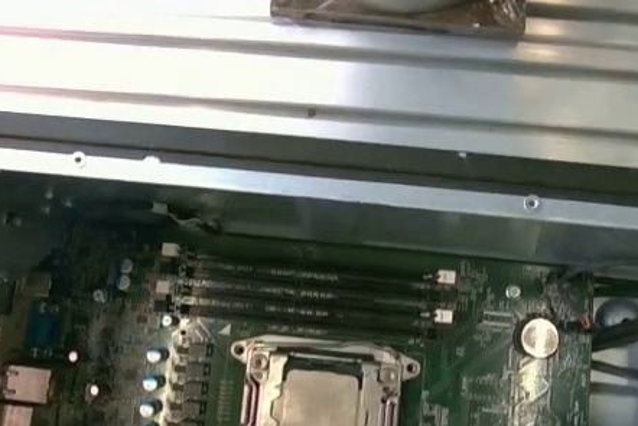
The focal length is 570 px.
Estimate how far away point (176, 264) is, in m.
0.314
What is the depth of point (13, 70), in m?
0.363
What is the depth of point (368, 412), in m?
0.304
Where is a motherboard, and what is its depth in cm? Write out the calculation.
Position in the image: (179, 379)
Endpoints: (2, 402), (586, 402)
Size in the image = 586 - 2 = 584 px
True size ≈ 30.8 cm
Depth = focal length · true size / size in the image = 570 · 30.8 / 584 = 30.1 cm
